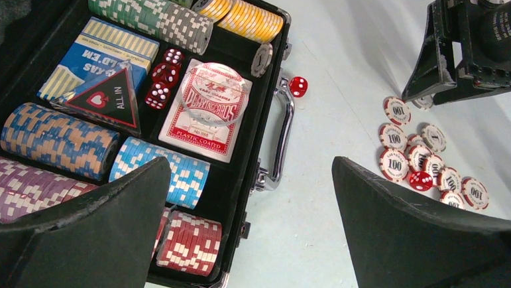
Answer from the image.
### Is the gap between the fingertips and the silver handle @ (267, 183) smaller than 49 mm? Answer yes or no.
no

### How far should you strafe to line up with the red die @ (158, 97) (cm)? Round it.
left: 8 cm

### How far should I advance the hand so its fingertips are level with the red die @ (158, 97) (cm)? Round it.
around 10 cm

